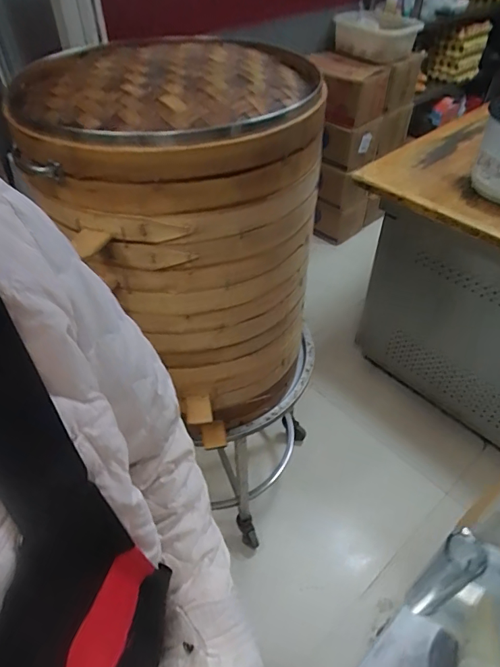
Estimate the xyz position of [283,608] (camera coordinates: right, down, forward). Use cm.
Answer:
(11.5, 93.7, 152.5)

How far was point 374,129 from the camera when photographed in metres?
2.08

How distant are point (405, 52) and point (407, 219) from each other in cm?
108.5

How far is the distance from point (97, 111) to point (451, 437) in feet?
5.07

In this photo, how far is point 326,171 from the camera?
7.635 ft

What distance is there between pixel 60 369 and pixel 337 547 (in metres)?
1.57

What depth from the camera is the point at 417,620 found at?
1.760ft

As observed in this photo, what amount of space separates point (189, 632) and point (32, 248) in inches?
12.16

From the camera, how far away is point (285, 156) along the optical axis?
0.63 m

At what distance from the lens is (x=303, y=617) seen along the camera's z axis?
1.50 m

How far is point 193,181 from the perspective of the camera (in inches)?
23.68

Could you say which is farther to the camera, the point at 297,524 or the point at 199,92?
the point at 297,524

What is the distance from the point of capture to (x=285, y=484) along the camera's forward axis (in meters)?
1.65

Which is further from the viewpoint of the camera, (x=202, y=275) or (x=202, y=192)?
(x=202, y=275)

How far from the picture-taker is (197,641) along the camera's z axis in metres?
0.34

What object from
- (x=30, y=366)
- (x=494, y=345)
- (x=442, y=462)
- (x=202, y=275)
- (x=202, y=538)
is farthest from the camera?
(x=442, y=462)

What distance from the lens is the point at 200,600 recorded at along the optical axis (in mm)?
358

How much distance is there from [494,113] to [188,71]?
2.992 feet

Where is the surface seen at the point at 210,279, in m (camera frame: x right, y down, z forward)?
(-0.062, -0.085, 0.719)

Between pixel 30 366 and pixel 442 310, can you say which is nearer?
pixel 30 366

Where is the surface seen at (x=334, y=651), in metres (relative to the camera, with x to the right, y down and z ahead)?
(0.268, 1.009, 1.419)

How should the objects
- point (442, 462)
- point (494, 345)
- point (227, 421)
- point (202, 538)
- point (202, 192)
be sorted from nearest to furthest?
point (202, 538) < point (202, 192) < point (227, 421) < point (494, 345) < point (442, 462)

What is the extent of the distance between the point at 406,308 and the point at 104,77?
1.28 meters
